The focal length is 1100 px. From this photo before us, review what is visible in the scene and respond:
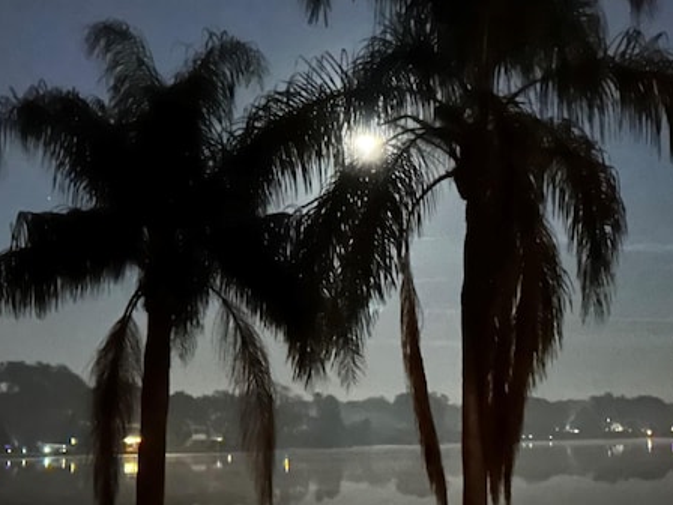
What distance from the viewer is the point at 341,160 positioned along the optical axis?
37.5 ft

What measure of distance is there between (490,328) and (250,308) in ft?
11.5

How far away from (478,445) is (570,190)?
107 inches

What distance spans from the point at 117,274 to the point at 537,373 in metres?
5.20

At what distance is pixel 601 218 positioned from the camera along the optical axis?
35.1 ft

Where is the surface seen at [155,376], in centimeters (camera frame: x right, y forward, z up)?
(-209, 1289, -143)

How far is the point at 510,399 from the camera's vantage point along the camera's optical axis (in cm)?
1071

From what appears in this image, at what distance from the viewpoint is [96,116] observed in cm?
1343

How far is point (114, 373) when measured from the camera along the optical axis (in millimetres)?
13221

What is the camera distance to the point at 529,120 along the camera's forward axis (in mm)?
11007

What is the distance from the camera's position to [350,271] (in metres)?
10.7

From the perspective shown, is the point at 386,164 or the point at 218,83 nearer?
the point at 386,164

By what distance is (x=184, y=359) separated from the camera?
45.2ft

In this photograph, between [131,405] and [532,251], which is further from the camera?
[131,405]

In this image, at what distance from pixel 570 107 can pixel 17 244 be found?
659 centimetres

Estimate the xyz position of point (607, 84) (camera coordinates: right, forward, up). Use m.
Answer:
(2.75, 11.08, 1.70)

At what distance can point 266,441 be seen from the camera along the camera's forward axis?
43.1 feet

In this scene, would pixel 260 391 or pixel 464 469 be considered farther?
pixel 260 391

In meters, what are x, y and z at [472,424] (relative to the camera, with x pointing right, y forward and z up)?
(1.33, 10.81, -1.68)

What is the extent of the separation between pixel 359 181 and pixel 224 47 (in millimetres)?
3640

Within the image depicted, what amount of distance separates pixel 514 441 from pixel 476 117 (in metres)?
3.25
